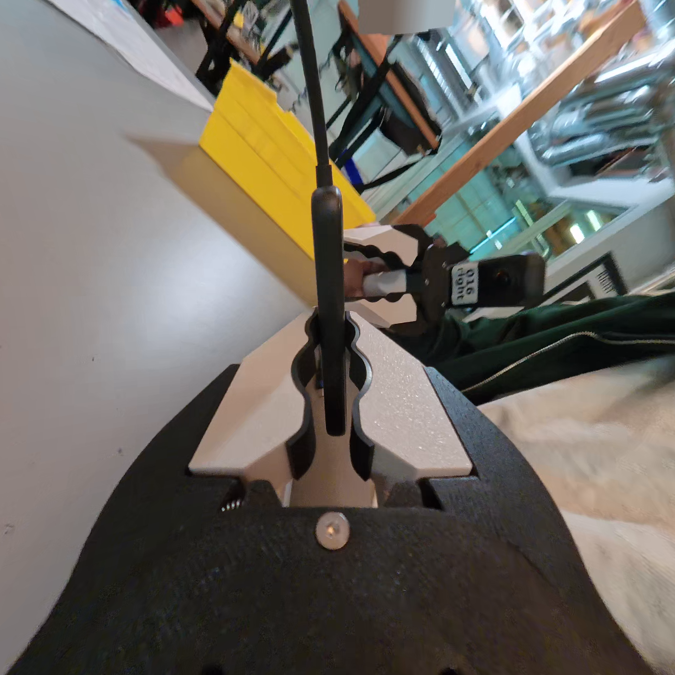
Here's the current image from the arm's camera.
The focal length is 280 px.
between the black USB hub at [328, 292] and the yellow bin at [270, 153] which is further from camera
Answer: yellow bin
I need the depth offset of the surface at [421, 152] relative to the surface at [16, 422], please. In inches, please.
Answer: 61.0
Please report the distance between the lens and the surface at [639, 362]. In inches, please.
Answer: 11.2
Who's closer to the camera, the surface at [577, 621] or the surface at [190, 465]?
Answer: surface at [577, 621]
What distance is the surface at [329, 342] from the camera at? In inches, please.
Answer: 4.9
